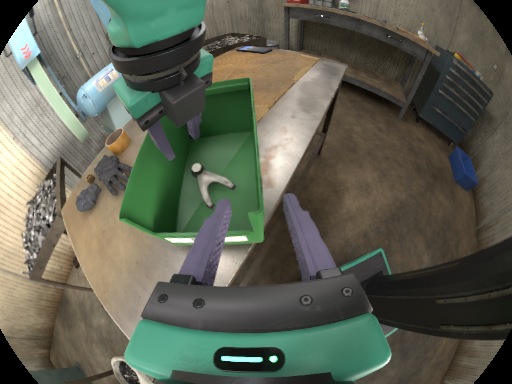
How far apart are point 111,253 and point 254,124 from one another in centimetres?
34.7

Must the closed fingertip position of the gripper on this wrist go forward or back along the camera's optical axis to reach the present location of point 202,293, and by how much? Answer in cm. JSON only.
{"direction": "back", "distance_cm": 11.3}

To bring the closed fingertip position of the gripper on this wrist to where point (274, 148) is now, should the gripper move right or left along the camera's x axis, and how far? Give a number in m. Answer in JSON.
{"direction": "right", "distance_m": 0.035}

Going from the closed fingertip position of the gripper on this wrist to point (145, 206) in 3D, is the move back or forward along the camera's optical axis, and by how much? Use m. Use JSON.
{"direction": "forward", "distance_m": 0.021}

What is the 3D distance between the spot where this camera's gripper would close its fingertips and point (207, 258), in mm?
88

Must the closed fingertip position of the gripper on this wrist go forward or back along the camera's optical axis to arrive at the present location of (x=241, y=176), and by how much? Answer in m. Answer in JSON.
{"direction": "forward", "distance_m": 0.129}

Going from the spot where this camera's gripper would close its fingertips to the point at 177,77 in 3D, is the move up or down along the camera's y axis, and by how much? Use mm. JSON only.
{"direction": "up", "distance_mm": 89}

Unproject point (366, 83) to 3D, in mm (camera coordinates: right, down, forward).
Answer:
(1093, -1074, 1252)

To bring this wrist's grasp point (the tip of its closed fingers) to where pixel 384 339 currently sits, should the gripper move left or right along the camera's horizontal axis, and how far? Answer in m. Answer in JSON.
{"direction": "right", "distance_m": 0.036}

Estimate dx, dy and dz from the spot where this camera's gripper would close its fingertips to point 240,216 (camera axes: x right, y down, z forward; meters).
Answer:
(-0.024, 0.026, 0.095)

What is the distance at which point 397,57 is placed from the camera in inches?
43.51

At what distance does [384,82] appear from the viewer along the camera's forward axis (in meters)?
1.266

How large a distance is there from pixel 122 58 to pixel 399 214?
1.321 meters

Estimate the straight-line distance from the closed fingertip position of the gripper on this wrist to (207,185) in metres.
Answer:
0.141

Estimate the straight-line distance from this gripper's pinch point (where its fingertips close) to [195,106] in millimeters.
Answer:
105

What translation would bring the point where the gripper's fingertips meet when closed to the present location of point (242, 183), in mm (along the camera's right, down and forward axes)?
(-23, -26, 123)

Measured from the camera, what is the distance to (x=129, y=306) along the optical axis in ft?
0.650

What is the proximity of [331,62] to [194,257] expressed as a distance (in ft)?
2.736

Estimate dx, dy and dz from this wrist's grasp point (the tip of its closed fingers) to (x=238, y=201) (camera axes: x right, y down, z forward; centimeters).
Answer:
(-2.9, 0.3, 10.7)

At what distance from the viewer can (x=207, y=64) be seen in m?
0.116
